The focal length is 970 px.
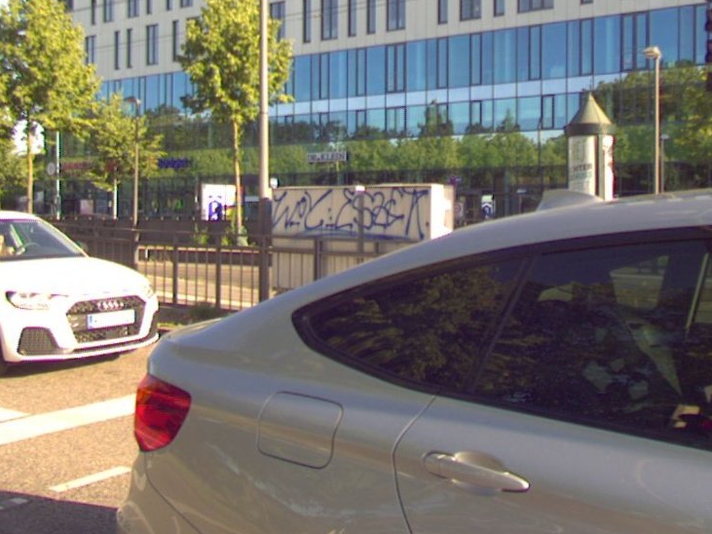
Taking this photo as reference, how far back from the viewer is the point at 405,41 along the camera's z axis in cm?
5278

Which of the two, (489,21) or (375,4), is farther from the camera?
(375,4)

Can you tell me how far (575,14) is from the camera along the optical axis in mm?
46905

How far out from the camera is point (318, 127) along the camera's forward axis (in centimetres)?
5669

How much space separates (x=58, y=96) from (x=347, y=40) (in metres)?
26.2

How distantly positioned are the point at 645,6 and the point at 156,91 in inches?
1321

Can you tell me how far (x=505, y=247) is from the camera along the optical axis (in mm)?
2416

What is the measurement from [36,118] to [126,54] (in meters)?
35.9

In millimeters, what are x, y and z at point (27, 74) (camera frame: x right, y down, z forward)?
(-10901, -6221, 31516)

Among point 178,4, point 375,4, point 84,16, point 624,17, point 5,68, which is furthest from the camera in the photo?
point 84,16

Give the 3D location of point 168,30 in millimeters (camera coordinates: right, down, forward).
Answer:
(-12695, -15506, 64193)

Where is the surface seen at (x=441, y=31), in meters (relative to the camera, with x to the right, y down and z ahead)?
(4.56, -12.21, 51.40)

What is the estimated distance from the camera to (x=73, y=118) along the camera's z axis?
3315 cm

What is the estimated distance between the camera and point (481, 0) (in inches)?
1964

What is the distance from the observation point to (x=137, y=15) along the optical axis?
65.9 metres

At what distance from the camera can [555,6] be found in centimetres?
4746

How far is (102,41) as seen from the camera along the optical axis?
6832cm

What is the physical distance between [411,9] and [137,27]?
2277 centimetres

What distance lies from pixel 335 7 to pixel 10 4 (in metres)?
26.4

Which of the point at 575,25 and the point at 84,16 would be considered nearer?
the point at 575,25

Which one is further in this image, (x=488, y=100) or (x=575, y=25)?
(x=488, y=100)

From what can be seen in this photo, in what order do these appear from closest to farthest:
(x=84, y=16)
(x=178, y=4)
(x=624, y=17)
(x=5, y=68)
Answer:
(x=5, y=68) → (x=624, y=17) → (x=178, y=4) → (x=84, y=16)

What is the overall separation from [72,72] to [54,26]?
5.42ft
